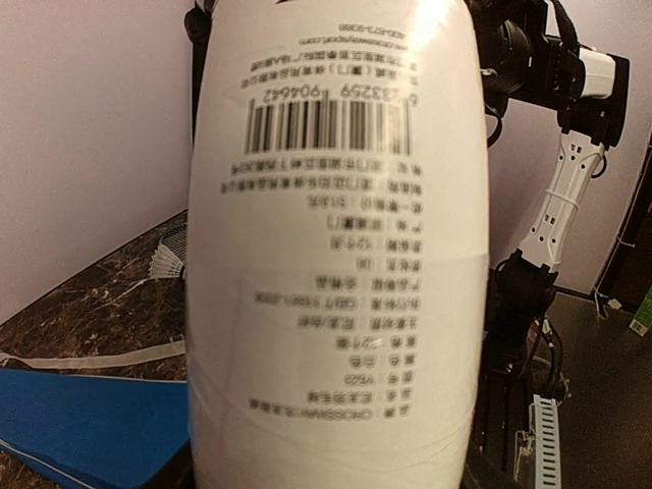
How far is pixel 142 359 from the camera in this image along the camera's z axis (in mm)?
421

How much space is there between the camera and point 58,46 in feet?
1.378

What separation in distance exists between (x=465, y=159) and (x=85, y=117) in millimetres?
702

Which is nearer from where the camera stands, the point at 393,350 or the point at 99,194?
the point at 393,350

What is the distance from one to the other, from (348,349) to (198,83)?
892mm

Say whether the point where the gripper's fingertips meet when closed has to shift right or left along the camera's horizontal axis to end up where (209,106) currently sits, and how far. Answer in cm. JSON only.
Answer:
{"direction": "left", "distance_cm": 2.0}

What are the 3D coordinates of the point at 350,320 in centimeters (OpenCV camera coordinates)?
(0.4, 0.9, 4.2)

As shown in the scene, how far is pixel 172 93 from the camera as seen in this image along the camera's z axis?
28.47 inches

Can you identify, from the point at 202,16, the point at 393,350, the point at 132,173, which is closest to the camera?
the point at 393,350

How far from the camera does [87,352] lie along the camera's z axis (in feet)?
1.342

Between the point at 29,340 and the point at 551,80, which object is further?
the point at 29,340

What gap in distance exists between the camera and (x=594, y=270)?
1.974ft

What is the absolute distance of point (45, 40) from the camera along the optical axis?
391 mm

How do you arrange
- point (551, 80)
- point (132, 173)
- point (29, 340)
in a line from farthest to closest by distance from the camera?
1. point (132, 173)
2. point (29, 340)
3. point (551, 80)

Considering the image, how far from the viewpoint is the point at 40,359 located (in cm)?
37.7

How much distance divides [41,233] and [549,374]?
89.0 centimetres

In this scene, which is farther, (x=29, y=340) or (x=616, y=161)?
(x=616, y=161)

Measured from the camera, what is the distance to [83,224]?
588 millimetres

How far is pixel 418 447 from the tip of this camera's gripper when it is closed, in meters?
0.054

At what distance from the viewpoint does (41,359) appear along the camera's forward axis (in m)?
0.377

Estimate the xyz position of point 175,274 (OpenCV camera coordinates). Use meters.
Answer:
(-0.251, 0.051, 0.585)

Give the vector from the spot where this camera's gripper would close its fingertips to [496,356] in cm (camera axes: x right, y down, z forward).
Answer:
(26.7, 11.2, 36.8)

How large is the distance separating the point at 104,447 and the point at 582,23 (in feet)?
3.105

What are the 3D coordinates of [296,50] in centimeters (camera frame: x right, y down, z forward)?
(-0.3, -2.8, 4.4)

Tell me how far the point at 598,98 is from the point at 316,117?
1.441 feet

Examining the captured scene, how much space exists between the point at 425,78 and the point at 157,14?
2.655 ft

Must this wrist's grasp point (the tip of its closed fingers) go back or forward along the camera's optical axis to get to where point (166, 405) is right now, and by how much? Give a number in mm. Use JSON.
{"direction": "forward", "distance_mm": 254}
